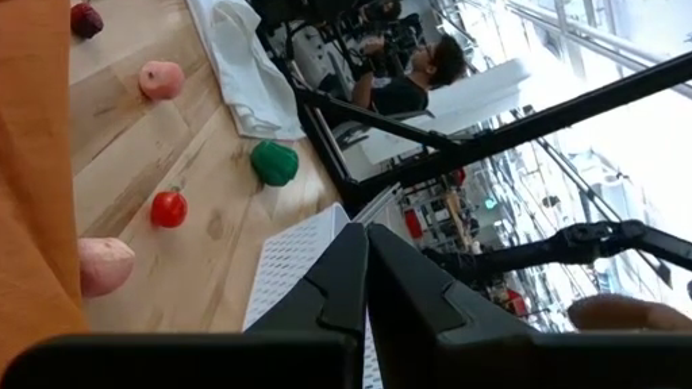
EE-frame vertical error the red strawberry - 4.8 centimetres up
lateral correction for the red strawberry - left
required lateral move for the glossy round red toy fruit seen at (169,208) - left
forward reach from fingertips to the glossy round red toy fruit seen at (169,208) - 17.8 centimetres
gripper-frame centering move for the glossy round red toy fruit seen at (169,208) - 12.4 centimetres left, 7.3 centimetres down
